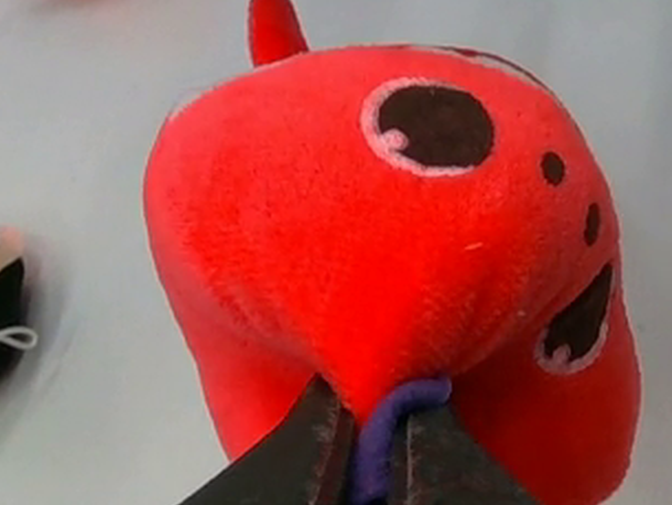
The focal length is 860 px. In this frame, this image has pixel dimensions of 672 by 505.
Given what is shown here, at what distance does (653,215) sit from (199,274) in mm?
297

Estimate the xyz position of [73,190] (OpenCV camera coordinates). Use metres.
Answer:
(-0.152, -0.036, 0.523)

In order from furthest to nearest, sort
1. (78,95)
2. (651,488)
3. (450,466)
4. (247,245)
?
(78,95) → (651,488) → (247,245) → (450,466)

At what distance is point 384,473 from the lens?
0.335 feet

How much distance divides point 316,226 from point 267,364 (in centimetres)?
2.5

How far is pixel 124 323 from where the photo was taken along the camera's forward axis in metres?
0.457

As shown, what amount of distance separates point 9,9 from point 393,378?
61.5 centimetres

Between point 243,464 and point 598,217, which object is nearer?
point 243,464

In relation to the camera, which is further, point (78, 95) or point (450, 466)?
point (78, 95)

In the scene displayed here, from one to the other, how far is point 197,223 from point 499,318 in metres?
0.048

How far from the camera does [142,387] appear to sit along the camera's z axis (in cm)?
43.2

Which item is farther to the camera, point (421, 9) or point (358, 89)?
point (421, 9)

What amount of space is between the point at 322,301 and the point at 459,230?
0.071ft

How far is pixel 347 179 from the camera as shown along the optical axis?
12.7 cm

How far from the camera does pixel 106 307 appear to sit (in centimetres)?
46.7

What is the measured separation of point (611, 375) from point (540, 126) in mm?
50

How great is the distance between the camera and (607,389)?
15.5cm

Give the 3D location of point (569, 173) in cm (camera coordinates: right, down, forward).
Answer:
(3.8, -1.3, 13.7)

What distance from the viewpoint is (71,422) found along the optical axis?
43.6cm

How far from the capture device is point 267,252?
4.94 inches

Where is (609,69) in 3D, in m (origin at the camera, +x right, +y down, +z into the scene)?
(0.139, -0.093, 0.431)

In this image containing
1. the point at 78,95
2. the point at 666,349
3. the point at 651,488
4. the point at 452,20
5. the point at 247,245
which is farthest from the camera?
the point at 78,95

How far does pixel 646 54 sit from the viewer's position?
42.7cm
